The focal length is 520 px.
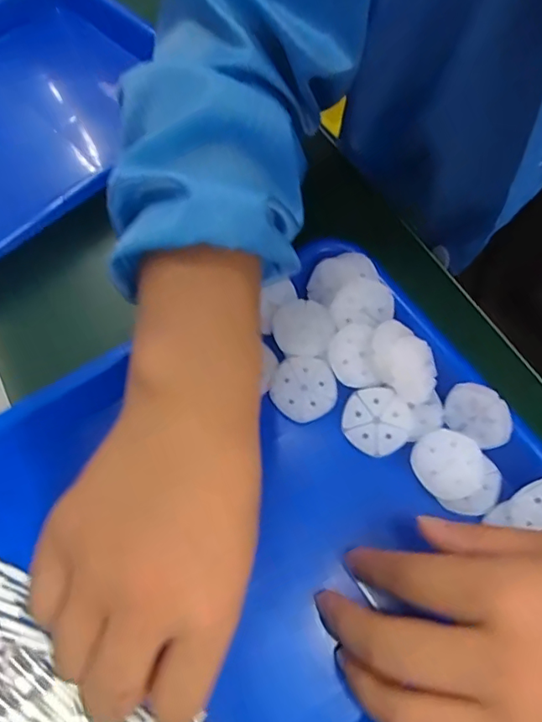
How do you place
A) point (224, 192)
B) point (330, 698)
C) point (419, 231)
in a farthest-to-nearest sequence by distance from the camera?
point (419, 231) > point (330, 698) > point (224, 192)

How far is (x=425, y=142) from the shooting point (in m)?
0.306

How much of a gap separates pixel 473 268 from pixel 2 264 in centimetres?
32.1

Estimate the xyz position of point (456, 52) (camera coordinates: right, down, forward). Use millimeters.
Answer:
(92, -153, 255)

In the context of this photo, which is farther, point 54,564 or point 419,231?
point 419,231

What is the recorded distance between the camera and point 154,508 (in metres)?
0.205

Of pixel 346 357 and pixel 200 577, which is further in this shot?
pixel 346 357

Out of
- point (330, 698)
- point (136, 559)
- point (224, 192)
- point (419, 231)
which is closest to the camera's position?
point (136, 559)

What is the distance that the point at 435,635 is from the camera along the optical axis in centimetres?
20.8

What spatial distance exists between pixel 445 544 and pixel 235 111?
0.749ft

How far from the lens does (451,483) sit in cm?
28.2

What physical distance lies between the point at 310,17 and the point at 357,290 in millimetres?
144

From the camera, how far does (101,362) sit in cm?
30.1

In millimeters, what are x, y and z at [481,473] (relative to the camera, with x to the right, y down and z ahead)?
(115, 61, 286)

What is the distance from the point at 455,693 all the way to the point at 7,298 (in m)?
0.352

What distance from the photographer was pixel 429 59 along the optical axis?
0.872 feet

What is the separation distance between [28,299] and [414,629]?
0.324m

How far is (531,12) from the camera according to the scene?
0.224m

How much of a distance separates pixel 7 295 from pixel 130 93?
6.93 inches

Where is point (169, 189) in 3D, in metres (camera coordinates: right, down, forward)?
(-0.048, -0.082, 0.242)

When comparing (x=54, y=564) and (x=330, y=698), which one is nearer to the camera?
(x=54, y=564)

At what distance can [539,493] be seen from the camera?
27.2 cm

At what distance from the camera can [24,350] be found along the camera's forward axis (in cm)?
38.0
